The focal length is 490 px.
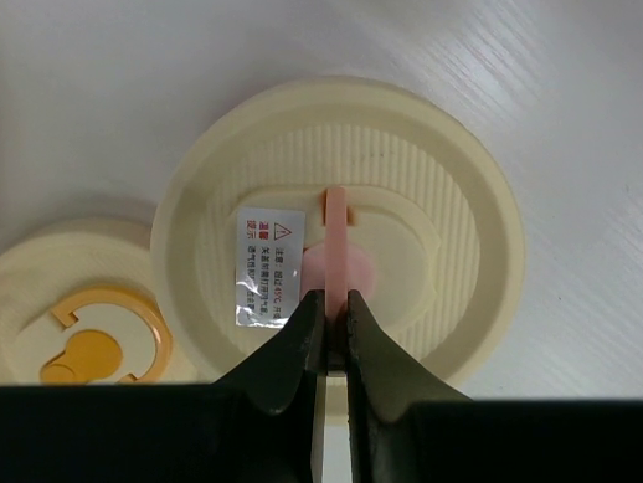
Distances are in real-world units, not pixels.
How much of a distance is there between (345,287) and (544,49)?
0.453ft

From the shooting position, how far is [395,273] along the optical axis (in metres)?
0.154

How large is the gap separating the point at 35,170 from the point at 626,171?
26.1 centimetres

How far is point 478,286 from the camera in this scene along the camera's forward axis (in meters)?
0.157

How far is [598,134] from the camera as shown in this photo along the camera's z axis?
210 millimetres

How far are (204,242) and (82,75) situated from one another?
0.322 ft

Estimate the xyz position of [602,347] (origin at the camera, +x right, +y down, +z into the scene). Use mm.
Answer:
(145, 54, 246)

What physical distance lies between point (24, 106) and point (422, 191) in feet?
0.543

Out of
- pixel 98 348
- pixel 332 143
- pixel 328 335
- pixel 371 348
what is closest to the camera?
pixel 371 348

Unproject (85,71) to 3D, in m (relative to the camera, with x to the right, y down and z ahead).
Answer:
(-0.095, -0.068, 0.195)

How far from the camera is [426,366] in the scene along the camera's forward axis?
166mm

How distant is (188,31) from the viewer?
19.1cm

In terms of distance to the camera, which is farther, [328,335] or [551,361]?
[551,361]

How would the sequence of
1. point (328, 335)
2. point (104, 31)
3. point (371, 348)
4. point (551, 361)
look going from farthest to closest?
point (551, 361)
point (104, 31)
point (328, 335)
point (371, 348)

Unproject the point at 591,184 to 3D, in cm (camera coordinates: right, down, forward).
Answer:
(12.3, -2.6, 21.7)

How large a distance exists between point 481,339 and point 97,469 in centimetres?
14.4

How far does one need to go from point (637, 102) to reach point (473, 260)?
0.401 ft

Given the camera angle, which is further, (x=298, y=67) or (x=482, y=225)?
(x=298, y=67)

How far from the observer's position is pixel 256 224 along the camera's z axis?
0.148 meters

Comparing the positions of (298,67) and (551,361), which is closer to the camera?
(298,67)

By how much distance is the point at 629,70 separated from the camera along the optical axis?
7.92 inches

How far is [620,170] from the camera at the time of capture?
0.707 feet

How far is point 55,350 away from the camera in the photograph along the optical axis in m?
0.217
